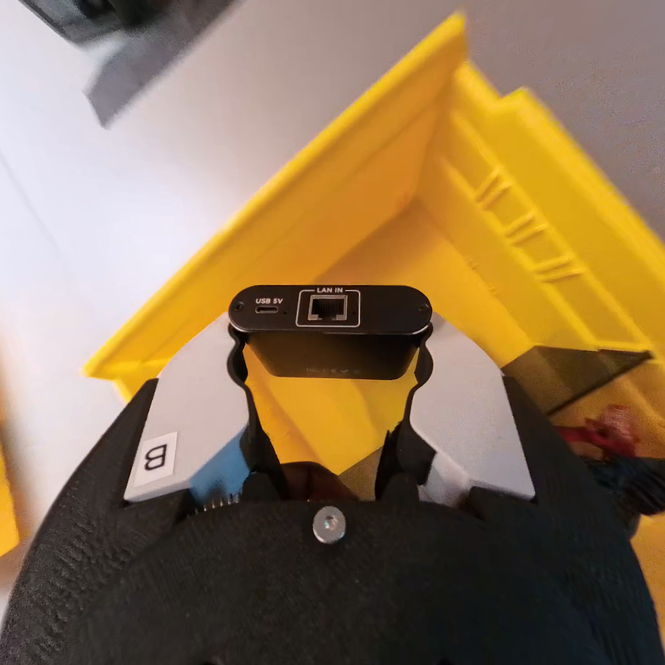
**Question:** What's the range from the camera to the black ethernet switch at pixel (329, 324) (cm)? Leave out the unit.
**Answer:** 10.3

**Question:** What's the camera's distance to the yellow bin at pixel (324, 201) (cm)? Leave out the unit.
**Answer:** 13.7

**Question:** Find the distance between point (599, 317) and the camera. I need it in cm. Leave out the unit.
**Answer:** 12.3

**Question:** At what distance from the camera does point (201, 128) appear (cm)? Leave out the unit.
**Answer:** 22.7

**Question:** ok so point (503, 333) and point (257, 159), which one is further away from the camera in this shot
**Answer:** point (257, 159)

